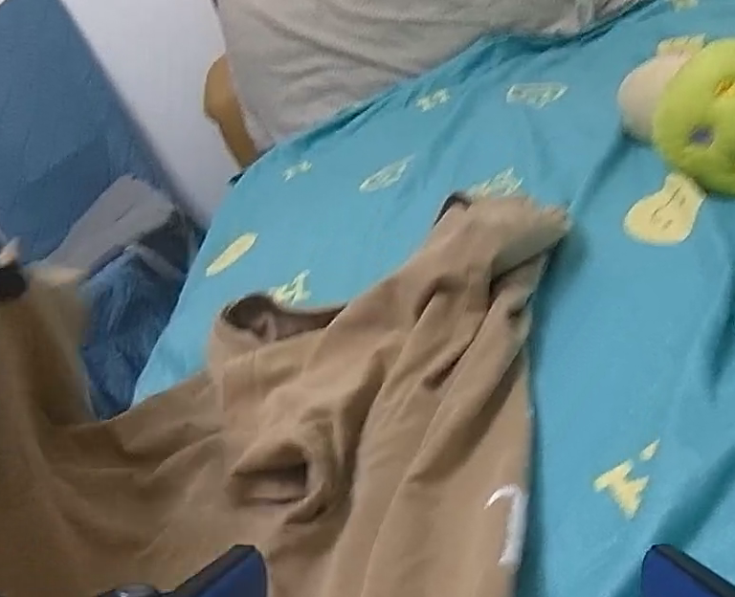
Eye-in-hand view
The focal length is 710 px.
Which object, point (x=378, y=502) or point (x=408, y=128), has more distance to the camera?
Point (x=408, y=128) sits farther back.
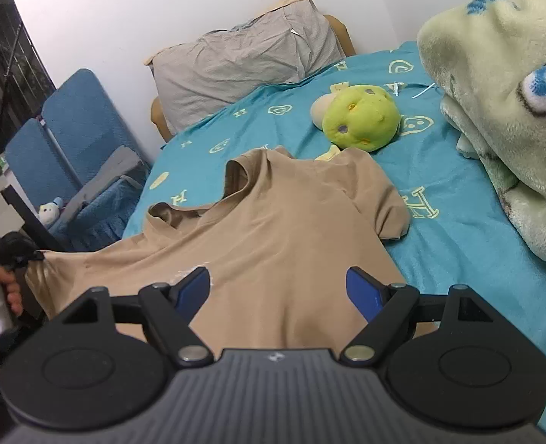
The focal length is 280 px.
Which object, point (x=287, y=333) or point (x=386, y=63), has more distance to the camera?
Point (x=386, y=63) sits farther back.
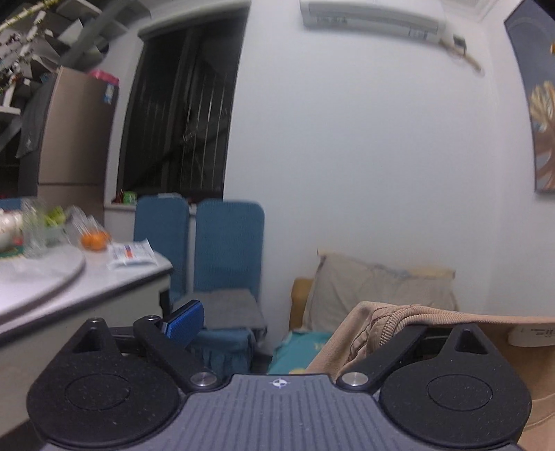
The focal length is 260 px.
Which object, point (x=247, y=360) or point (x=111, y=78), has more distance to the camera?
Point (x=111, y=78) sits farther back.
